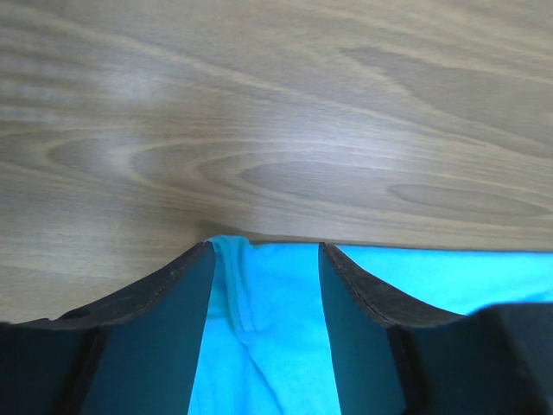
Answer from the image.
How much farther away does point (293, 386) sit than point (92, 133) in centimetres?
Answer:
approximately 6 cm
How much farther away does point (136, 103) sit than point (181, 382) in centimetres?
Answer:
approximately 6 cm
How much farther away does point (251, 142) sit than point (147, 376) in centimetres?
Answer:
approximately 11 cm
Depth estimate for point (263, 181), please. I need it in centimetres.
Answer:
approximately 19 cm
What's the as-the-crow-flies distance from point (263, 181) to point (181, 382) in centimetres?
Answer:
approximately 11 cm
